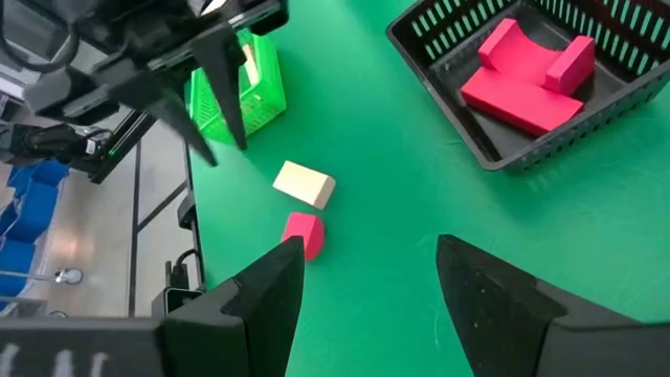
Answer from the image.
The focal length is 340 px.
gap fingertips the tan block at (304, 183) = 20.8cm
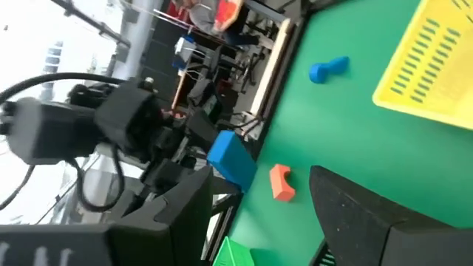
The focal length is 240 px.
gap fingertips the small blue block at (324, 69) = 37.8cm
